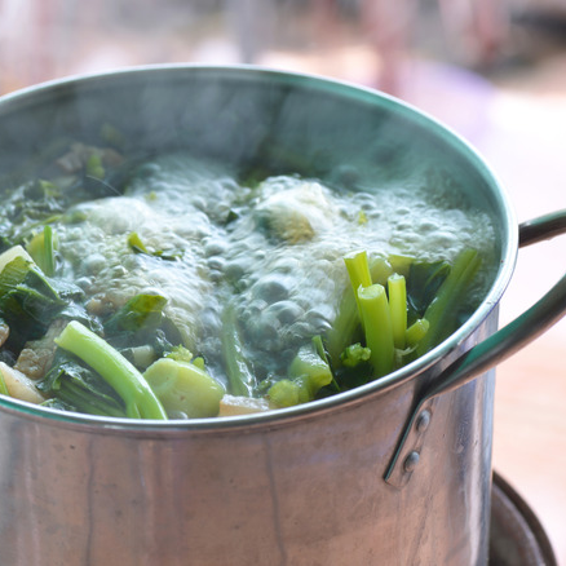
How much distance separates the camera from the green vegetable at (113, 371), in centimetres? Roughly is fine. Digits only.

52

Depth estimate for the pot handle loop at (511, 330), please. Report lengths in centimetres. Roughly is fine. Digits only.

49

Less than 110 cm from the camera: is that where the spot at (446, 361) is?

yes

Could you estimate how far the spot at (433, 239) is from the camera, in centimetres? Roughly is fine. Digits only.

60

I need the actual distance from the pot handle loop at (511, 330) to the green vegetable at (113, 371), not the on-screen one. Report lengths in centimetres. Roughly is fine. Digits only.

14

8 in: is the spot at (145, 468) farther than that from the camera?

yes

